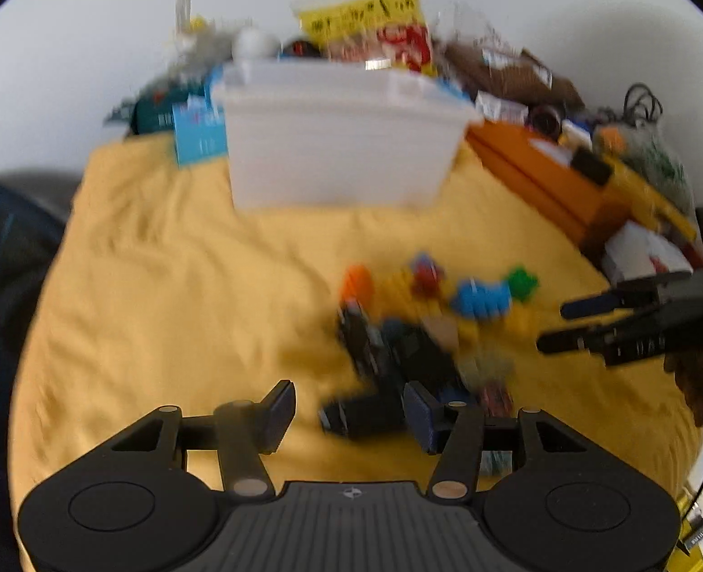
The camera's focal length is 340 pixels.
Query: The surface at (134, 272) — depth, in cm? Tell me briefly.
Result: The surface at (134, 272) appears at a camera distance of 25.0 cm.
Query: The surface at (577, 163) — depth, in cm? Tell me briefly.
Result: The surface at (577, 163) appears at a camera distance of 39.6 cm.
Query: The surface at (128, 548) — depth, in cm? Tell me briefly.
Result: The surface at (128, 548) appears at a camera distance of 3.3 cm.
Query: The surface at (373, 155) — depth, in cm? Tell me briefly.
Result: The surface at (373, 155) appears at a camera distance of 32.7 cm.
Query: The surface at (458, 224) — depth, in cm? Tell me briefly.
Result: The surface at (458, 224) appears at a camera distance of 39.0 cm.
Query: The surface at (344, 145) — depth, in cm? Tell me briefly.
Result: The surface at (344, 145) appears at a camera distance of 31.0 cm.
